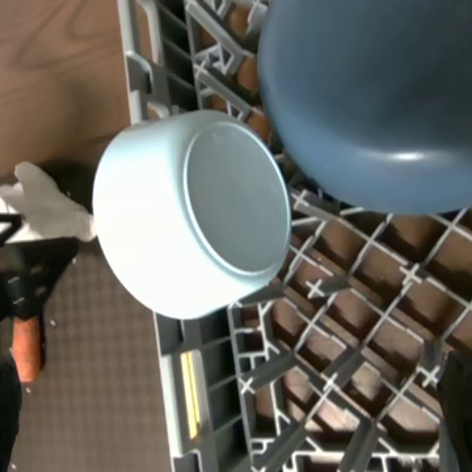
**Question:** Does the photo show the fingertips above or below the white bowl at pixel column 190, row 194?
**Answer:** Below.

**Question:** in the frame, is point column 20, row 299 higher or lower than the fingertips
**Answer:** Higher.

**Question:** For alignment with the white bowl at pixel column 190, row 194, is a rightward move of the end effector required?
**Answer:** No.

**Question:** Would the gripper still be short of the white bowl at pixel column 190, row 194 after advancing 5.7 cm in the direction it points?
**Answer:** Yes.

